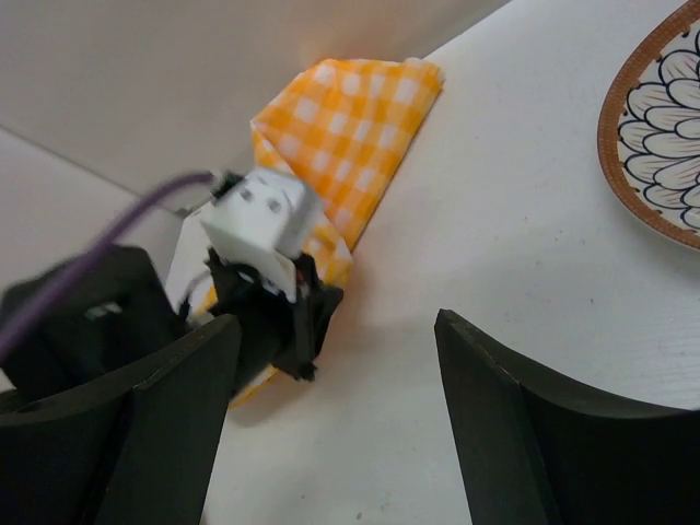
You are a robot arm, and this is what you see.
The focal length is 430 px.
nearest pick (pixel (259, 280), pixel (185, 198)) ... pixel (259, 280)
nearest pick (pixel (277, 475), the cloth at (350, 121)) ... pixel (277, 475)
nearest pick (the plate at (656, 143), pixel (300, 504)) ... the plate at (656, 143)
nearest pick (pixel (166, 16), pixel (211, 136)) ... pixel (166, 16)
pixel (300, 504) to the plate at (656, 143) dist ... 39.8 centimetres
viewer distance to pixel (19, 216) ... 74.0 centimetres
true distance the cloth at (350, 121) to pixel (211, 136) ... 30.1 centimetres
direct distance pixel (277, 475)–pixel (19, 216) ... 66.4 centimetres
